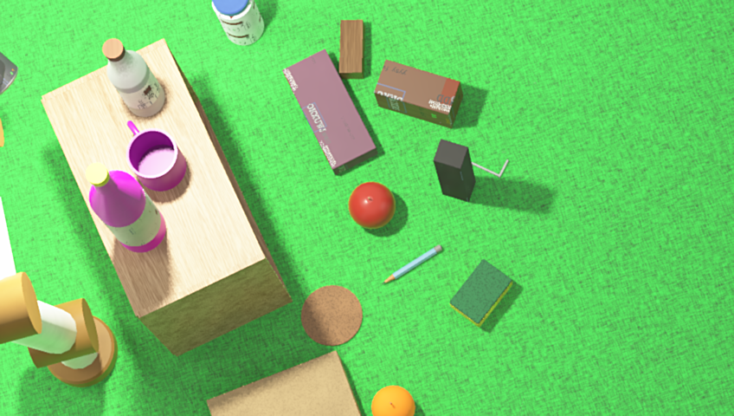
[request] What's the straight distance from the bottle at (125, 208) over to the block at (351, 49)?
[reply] Approx. 0.66 m.
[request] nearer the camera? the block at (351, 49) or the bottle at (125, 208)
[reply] The bottle.
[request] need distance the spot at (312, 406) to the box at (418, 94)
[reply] Approx. 0.54 m.
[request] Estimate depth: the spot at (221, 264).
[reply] Approx. 3.28 m.
